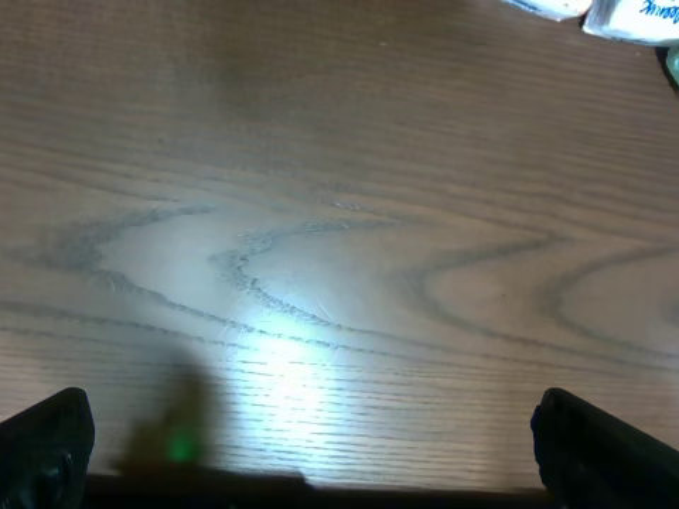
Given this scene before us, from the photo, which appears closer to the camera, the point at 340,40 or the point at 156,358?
the point at 340,40

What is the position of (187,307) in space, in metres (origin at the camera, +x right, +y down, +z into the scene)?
(-0.094, 0.033, 0.278)

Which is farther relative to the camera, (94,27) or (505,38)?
(505,38)

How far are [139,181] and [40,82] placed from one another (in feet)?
0.231

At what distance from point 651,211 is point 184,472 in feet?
1.169

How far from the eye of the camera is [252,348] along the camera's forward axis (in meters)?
0.292

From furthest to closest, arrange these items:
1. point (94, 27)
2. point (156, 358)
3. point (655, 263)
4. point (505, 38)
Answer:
point (655, 263) > point (156, 358) > point (505, 38) > point (94, 27)

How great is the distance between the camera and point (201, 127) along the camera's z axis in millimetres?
250

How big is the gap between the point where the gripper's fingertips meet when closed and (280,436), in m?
0.239

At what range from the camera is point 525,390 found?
0.333 meters

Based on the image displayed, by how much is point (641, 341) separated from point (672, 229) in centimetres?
8.1

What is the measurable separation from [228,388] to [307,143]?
16.5 cm

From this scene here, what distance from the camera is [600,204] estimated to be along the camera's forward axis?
11.82 inches

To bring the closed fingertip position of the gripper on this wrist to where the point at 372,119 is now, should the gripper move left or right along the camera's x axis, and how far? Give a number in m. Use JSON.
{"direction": "right", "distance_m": 0.026}

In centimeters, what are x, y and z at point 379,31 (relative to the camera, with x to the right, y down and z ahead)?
(2.1, -12.1, 25.1)

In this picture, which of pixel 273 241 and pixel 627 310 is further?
pixel 627 310

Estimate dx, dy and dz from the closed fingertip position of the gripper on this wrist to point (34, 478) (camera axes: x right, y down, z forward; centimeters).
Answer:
(-4.8, 0.7, -1.5)

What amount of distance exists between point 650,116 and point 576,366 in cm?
17.0

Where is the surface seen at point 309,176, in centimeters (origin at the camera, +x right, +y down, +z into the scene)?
(-1.8, -4.6, 26.7)

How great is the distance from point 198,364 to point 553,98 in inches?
10.63

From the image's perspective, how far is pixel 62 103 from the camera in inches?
9.26

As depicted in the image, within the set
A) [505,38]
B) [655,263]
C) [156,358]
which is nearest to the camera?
[505,38]

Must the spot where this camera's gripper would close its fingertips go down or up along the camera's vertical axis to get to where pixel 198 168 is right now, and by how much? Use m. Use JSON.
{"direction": "up", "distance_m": 0.082}

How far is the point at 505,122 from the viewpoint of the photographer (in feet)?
0.905

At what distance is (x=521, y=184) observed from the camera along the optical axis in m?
0.288

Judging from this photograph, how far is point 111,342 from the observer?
27.7cm

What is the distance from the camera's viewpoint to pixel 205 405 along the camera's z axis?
298 mm
